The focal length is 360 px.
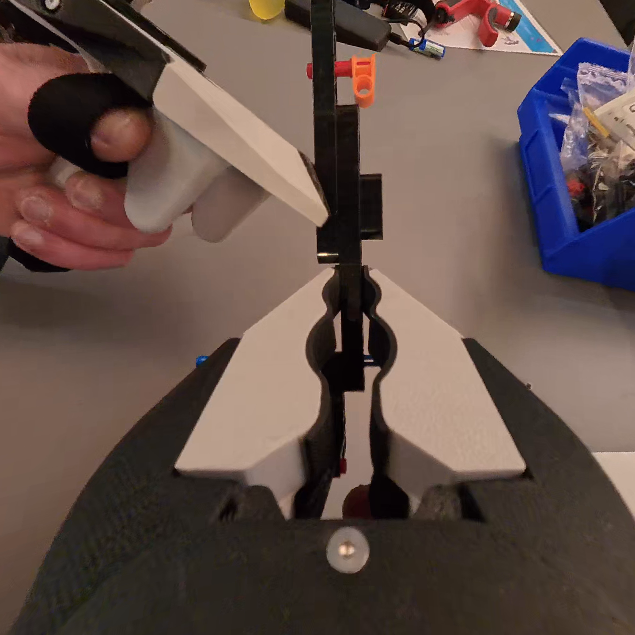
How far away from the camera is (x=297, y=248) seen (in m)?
0.284

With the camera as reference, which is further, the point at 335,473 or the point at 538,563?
the point at 335,473

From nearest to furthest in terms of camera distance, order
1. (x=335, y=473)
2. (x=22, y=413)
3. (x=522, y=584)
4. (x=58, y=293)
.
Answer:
(x=522, y=584), (x=335, y=473), (x=22, y=413), (x=58, y=293)

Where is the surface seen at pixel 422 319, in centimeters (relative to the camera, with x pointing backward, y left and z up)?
(-9.9, -3.1, 0.0)

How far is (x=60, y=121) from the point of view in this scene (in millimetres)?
121

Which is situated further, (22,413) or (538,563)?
(22,413)

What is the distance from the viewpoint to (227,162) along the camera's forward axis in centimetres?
12.3

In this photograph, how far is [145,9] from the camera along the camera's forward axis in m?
0.394

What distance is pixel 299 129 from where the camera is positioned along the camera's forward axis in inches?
13.54

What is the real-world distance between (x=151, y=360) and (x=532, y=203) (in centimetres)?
34.3

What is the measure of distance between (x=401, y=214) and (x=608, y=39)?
0.668m

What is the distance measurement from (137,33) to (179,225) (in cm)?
17.8

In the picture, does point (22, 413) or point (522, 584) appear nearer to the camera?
point (522, 584)

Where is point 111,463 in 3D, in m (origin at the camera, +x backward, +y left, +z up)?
(-0.070, 0.036, -0.026)

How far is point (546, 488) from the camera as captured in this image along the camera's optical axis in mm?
58

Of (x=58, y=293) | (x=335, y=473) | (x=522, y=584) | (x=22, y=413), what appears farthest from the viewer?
(x=58, y=293)

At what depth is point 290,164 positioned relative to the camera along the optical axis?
4.63 inches

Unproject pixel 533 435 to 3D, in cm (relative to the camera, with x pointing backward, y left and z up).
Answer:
(-6.7, -4.3, -2.3)

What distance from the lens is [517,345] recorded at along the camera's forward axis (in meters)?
0.272

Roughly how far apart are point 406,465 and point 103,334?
226 mm

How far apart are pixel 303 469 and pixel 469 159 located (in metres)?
0.389

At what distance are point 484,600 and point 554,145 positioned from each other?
38.5 centimetres

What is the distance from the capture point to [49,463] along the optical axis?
0.207m
